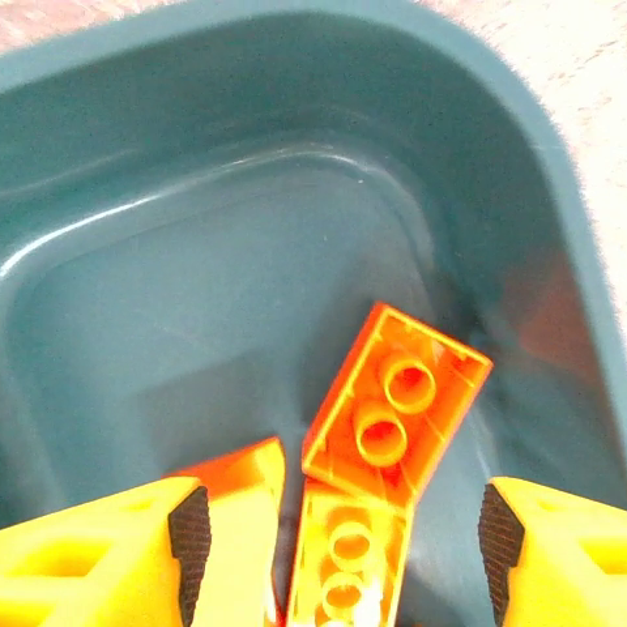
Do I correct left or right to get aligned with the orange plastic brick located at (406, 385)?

right

